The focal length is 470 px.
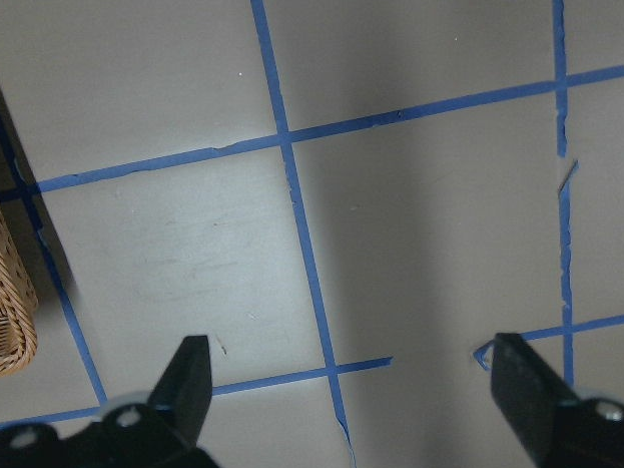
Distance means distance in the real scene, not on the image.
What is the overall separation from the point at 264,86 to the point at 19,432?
338 millimetres

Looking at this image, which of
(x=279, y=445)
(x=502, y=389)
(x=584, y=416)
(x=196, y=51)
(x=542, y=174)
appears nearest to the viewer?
(x=584, y=416)

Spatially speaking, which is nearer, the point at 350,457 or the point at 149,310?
the point at 149,310

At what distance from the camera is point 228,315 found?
452 millimetres

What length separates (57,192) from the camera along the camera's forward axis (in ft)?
1.361

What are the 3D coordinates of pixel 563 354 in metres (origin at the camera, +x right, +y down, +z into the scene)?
(0.251, 0.120, 0.465)

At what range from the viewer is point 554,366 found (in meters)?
0.469

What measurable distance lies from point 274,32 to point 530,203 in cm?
26.7

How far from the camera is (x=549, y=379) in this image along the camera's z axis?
0.372ft

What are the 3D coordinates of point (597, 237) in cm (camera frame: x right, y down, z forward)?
(26.3, 0.3, 42.9)

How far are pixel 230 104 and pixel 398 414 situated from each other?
1.142 ft

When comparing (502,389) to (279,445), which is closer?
(502,389)

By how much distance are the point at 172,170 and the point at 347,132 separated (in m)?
0.155

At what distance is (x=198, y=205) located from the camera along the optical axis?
1.376ft

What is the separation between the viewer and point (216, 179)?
0.412 m

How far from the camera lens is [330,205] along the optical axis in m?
0.420

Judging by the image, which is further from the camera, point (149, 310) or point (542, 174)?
point (149, 310)

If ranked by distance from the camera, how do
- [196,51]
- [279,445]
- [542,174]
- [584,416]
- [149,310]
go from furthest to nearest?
1. [279,445]
2. [149,310]
3. [542,174]
4. [196,51]
5. [584,416]

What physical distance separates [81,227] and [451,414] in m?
0.407

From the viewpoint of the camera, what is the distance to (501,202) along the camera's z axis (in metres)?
0.419

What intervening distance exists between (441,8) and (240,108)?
0.593 ft

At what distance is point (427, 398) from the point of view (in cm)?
48.1

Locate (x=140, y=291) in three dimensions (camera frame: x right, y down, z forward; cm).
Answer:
(-16.2, 5.4, 44.4)
